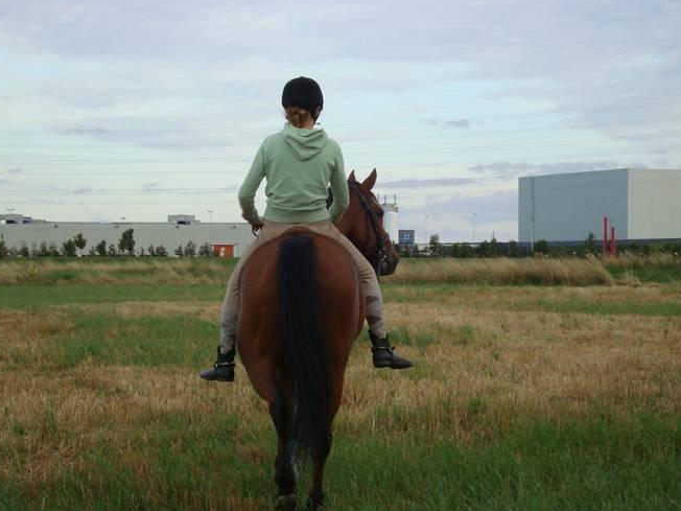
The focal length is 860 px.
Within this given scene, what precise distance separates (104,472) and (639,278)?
94.2 feet

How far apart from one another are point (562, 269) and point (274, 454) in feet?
84.3

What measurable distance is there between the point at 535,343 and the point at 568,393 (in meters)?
4.33

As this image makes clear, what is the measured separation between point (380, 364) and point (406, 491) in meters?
1.00

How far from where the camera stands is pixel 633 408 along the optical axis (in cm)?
752

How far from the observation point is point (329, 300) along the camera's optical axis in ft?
16.0

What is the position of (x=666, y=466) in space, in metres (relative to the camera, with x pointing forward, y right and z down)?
(5.48, 2.11, 1.36)

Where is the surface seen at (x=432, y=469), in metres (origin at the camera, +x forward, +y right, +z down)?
(5.57, 0.60, 1.40)

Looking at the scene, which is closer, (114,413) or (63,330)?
(114,413)

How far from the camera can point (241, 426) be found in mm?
7126

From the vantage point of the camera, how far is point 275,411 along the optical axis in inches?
193

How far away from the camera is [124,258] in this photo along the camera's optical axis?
2553 inches

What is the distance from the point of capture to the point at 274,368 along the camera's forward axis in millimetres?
4919

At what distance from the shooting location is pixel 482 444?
20.9 ft

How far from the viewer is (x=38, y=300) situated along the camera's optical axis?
26117 millimetres

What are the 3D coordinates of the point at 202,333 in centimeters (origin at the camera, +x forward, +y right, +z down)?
(1418, -229, 130)

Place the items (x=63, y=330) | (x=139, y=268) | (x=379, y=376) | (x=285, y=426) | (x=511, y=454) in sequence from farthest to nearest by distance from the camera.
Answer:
(x=139, y=268)
(x=63, y=330)
(x=379, y=376)
(x=511, y=454)
(x=285, y=426)

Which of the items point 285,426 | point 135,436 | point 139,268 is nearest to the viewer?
point 285,426

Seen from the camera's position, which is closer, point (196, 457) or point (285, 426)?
point (285, 426)

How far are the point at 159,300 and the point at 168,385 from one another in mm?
16575

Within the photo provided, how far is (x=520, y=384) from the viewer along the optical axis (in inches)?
355

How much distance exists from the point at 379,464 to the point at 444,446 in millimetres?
681

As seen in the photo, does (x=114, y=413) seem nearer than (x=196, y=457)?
No
